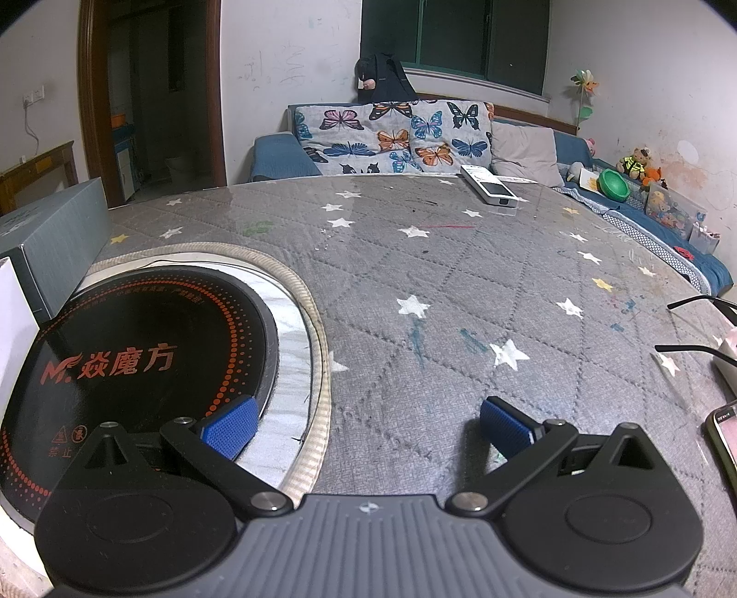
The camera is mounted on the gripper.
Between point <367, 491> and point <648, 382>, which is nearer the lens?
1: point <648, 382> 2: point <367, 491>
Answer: 2
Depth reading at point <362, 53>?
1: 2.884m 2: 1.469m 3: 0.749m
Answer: 2
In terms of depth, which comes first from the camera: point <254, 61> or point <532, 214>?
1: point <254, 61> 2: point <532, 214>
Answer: 2
